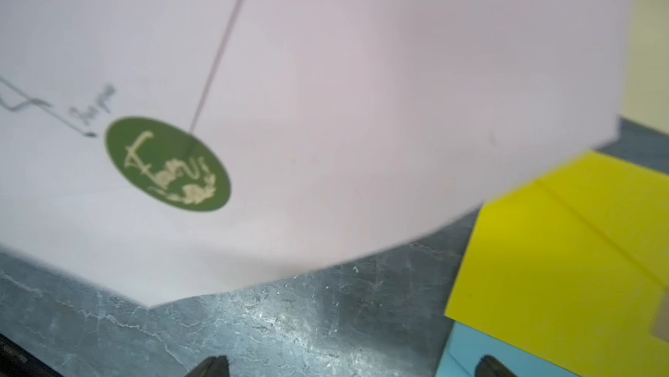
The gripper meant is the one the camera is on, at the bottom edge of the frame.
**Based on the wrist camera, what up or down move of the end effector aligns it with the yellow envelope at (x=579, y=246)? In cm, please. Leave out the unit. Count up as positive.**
+1.2

